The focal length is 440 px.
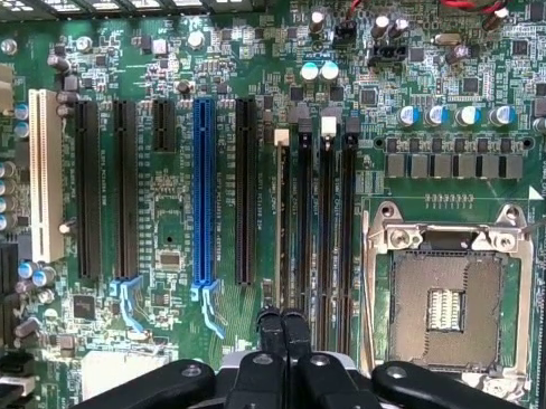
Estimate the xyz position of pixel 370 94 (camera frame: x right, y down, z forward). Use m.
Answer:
(0.046, -0.052, 0.211)

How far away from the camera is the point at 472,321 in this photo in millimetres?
216

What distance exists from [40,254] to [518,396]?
240 millimetres

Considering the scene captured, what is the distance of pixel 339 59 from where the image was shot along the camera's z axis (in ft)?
0.691

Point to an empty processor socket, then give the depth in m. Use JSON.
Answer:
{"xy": [443, 306], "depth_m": 0.216}

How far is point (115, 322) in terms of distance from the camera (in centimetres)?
22.9

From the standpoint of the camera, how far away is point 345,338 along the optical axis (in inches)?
8.65

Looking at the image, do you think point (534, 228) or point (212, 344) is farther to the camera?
point (212, 344)

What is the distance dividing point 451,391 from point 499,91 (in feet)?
0.521

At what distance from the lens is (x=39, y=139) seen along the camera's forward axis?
20.9 centimetres

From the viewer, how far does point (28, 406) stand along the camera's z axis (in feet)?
0.756

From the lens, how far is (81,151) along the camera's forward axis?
8.40 inches

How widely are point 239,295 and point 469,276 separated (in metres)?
0.110

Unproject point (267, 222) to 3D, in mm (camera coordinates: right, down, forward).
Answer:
(-3, 9, 219)

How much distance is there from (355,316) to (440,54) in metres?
0.131

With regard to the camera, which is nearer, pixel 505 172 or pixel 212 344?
pixel 505 172

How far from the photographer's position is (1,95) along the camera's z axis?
21.0cm
